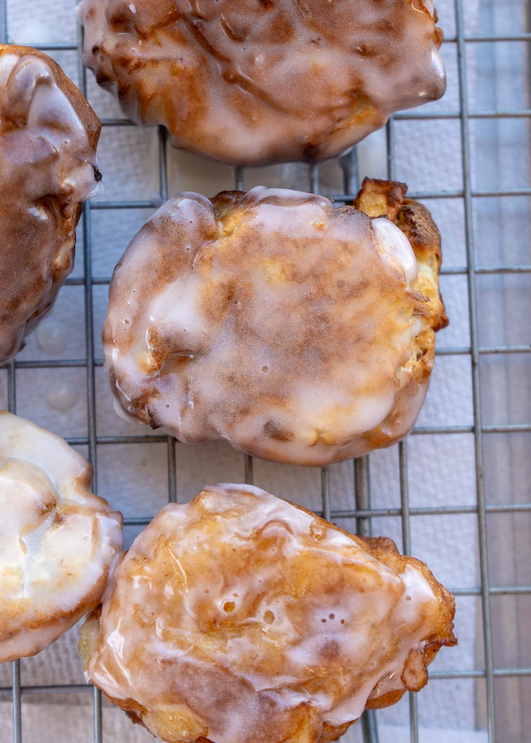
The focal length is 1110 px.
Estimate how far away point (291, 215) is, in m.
0.301
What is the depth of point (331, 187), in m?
0.349
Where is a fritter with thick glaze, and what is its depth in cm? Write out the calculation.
Position in the image: (279, 320)
Opposite edges: (103, 335), (442, 308)
Size in the image = √((442 - 103)² + (335 - 308)²) = 340 px
Actual size ≈ 9.2 cm
Distance from the camera = focal length × actual size / size in the image = 1110 × 9.2 / 340 = 30.0 cm
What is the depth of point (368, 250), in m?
0.299
